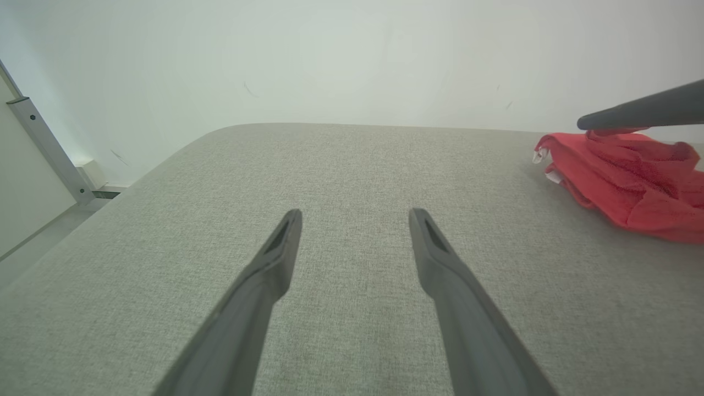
The garment at pixel 621,176 sits 219 millimeters from the camera.
The surface at 193,42 sits 582 millimeters from the camera.
The surface at 513,243 sits 225 millimeters from the camera.
The surface at 433,179 sits 298 millimeters from the camera.
The surface at 124,357 sits 171 millimeters from the camera.
The surface at 188,326 sits 184 millimeters from the camera.
The camera is separated from the surface at 210,233 by 249 millimeters.
A string stretched from the surface at 210,233 to the garment at pixel 621,176 would measure 366 millimeters.
